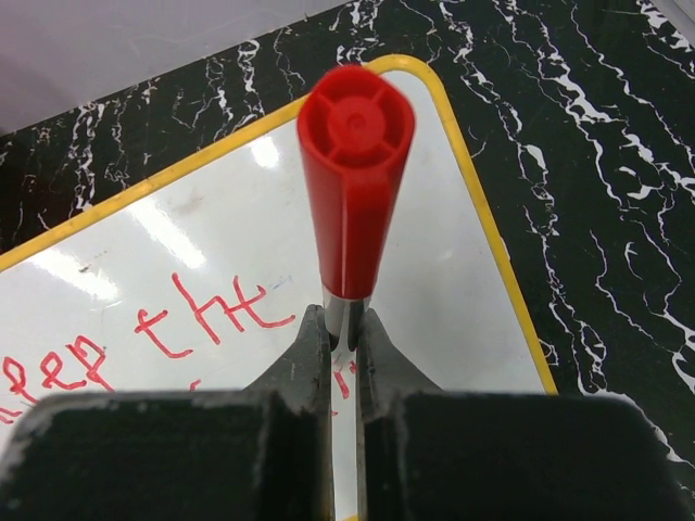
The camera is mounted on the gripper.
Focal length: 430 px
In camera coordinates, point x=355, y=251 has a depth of 6.8 centimeters.
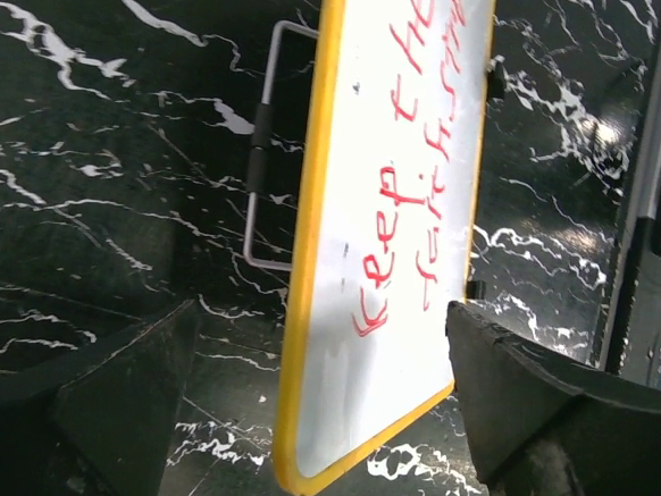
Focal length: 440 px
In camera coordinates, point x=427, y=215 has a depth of 21.9 centimeters.
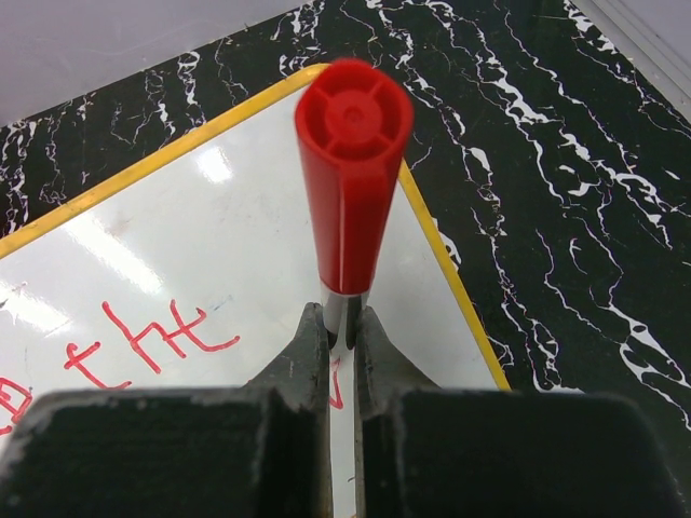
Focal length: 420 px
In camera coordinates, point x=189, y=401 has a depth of 3.4 centimeters.
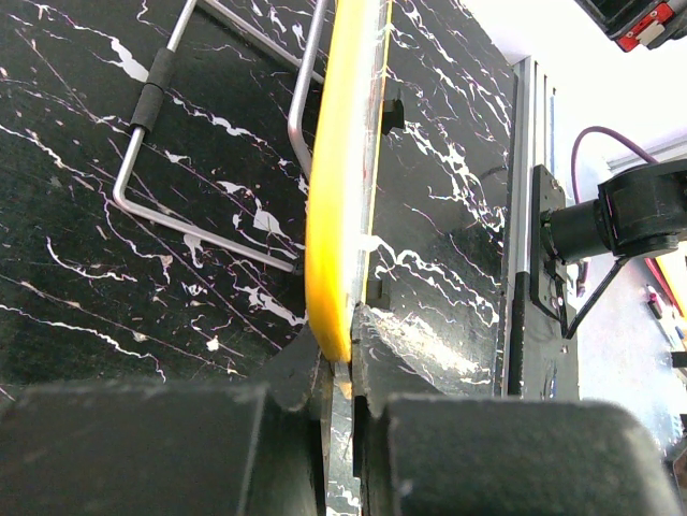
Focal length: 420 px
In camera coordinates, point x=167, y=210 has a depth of 21.7 centimeters.
